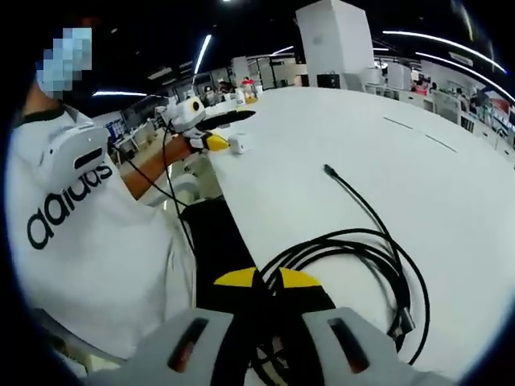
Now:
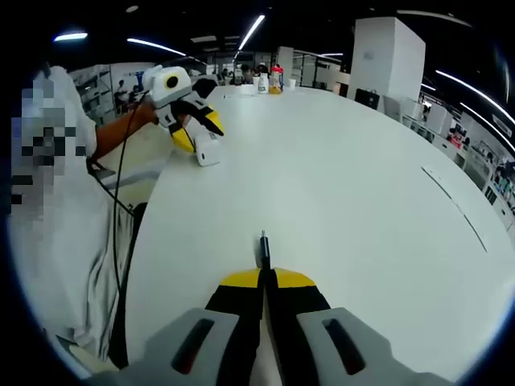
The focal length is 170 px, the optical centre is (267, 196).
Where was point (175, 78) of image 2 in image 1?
[196, 103]
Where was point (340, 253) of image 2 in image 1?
[345, 163]
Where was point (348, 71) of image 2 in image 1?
[304, 62]
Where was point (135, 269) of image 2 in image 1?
[236, 208]
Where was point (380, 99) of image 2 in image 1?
[340, 77]
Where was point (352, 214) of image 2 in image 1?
[343, 149]
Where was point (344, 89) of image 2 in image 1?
[305, 79]
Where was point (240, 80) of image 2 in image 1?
[213, 101]
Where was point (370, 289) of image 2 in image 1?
[369, 172]
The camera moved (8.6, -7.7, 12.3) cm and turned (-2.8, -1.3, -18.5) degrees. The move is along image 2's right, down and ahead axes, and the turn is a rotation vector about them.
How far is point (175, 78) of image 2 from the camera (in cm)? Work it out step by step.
Match in image 1: (196, 103)
Lens distortion: too large to triangulate
Estimated depth ≈ 21.2 cm
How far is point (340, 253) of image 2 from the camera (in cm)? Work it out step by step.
Match in image 1: (345, 163)
Lens distortion: too large to triangulate
Estimated depth ≈ 14.5 cm
